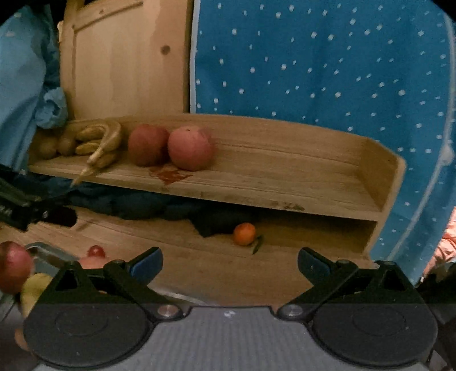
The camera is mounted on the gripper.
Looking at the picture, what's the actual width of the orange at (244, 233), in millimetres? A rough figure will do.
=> I'd put it at 28 mm.
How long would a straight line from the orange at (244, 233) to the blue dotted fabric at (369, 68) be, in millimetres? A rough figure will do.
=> I get 293 mm.
